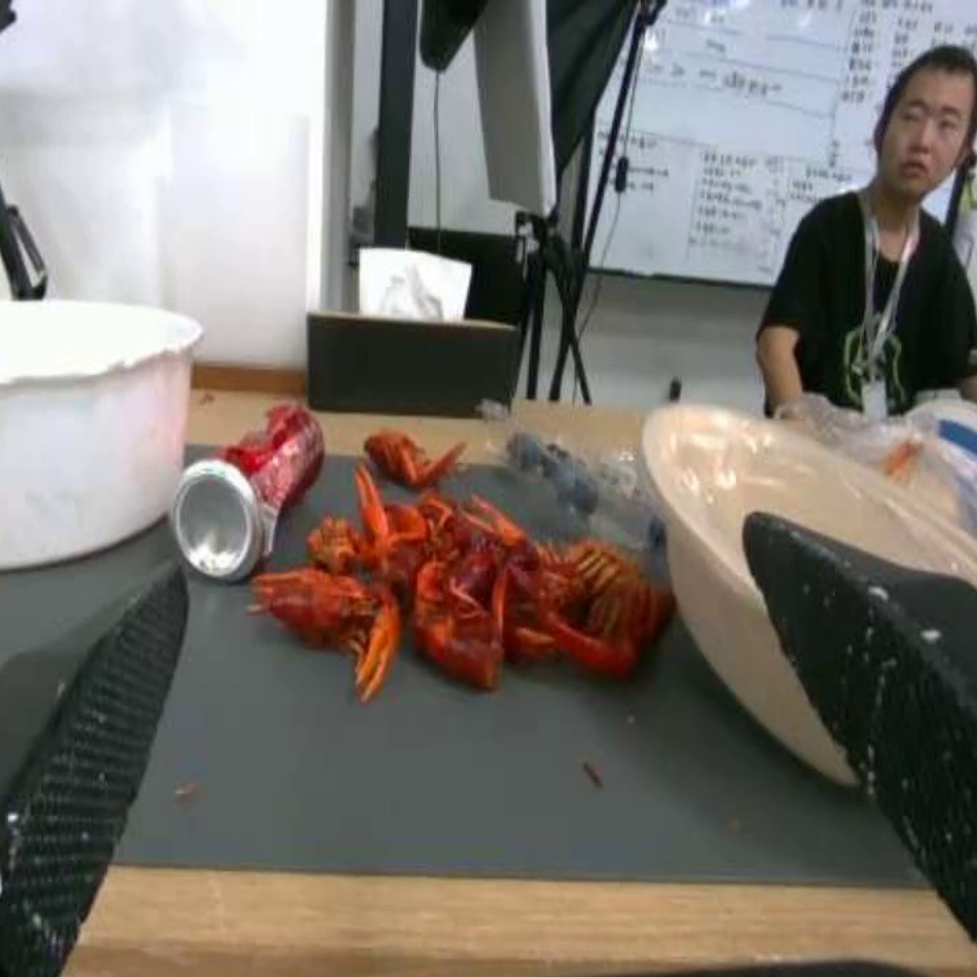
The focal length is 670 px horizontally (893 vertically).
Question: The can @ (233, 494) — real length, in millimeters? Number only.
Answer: 125

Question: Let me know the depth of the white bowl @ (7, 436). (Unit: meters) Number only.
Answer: 0.351

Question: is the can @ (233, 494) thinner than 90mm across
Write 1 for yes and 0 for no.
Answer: 1

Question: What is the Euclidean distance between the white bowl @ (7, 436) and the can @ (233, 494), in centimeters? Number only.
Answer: 11.8

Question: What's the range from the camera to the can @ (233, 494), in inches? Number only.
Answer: 14.8

